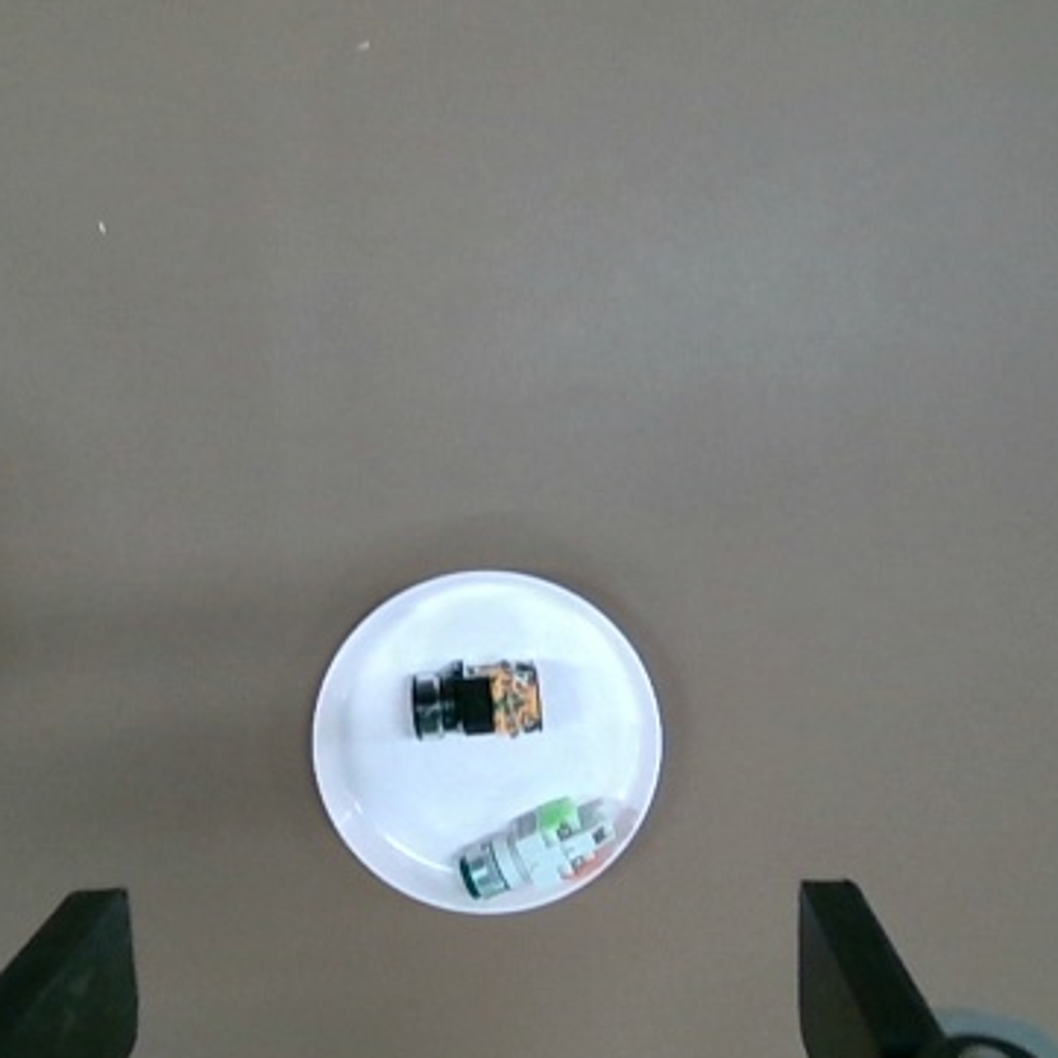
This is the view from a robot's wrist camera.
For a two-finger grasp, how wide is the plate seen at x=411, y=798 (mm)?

Approx. 185mm.

